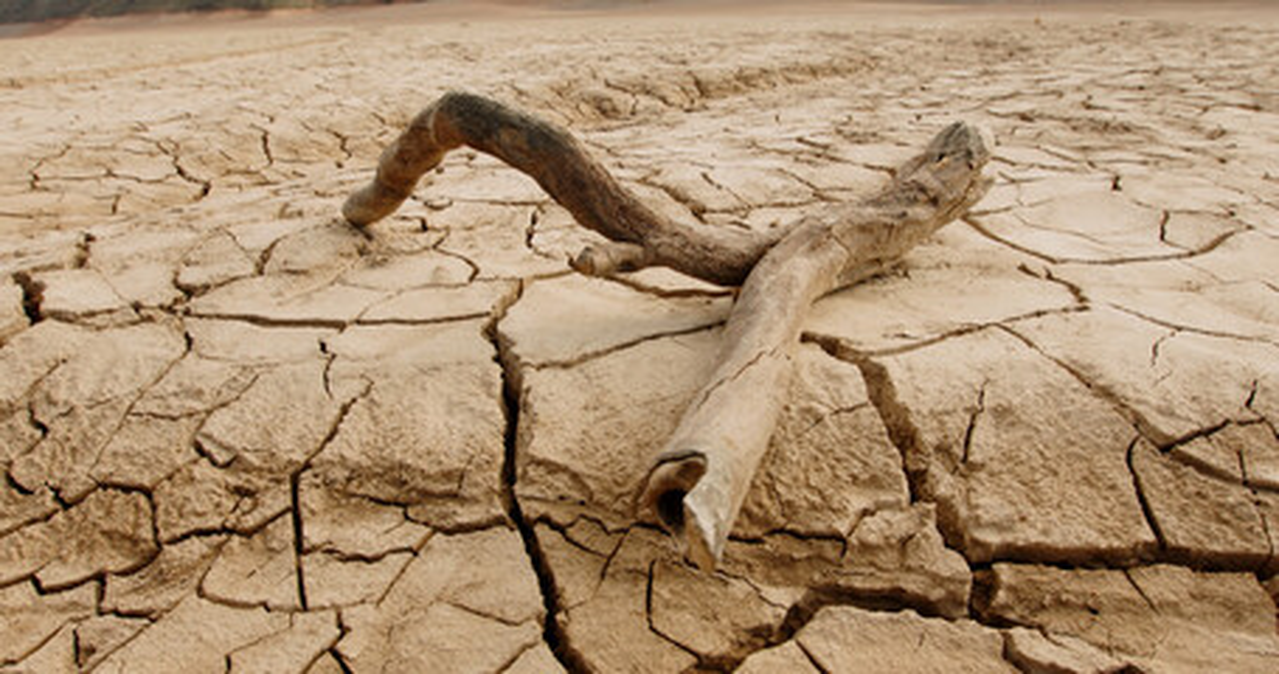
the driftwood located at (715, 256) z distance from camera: 83.7 cm
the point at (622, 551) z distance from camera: 68.4 cm
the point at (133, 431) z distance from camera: 77.0 cm
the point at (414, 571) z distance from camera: 68.6 cm
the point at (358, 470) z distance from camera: 74.0 cm
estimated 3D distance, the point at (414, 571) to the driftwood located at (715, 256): 33.9 cm
